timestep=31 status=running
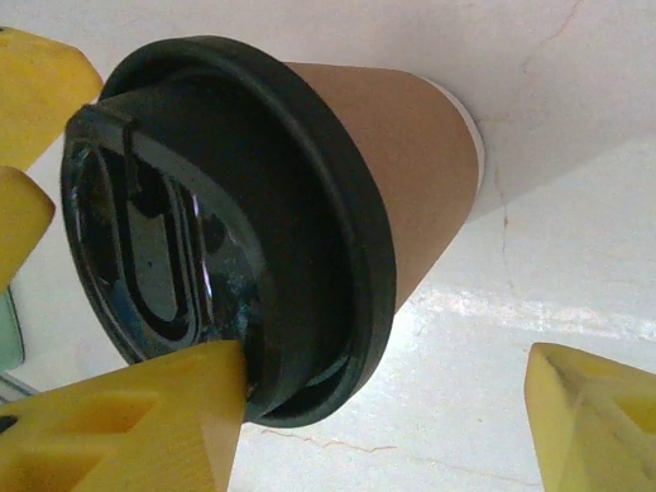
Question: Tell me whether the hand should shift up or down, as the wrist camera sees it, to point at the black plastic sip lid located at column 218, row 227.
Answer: up

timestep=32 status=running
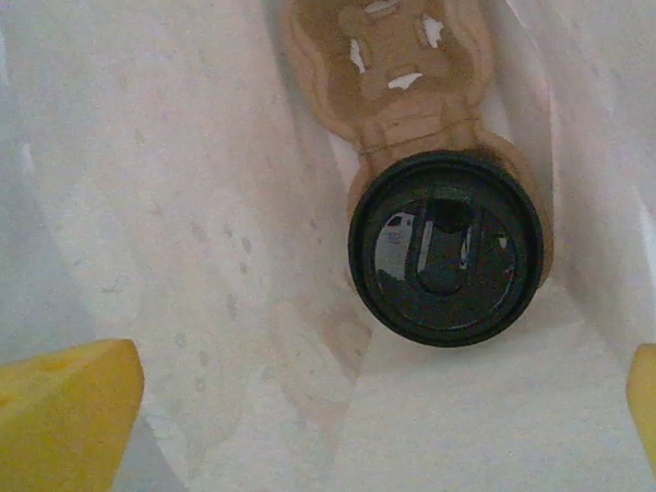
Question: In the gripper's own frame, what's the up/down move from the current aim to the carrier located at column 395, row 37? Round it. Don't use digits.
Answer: two centimetres up

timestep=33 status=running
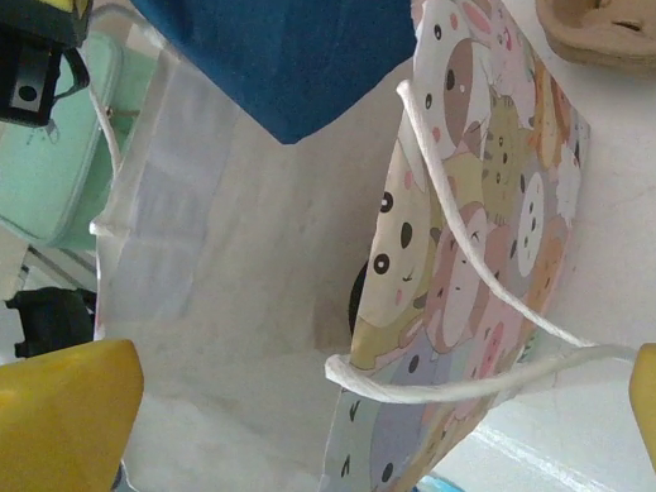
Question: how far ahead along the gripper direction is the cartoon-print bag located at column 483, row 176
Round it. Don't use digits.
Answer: ten centimetres

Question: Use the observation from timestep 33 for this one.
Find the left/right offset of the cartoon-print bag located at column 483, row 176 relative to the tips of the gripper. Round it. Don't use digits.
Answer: four centimetres right

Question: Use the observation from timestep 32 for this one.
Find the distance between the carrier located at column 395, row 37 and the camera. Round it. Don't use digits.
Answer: twenty-eight centimetres

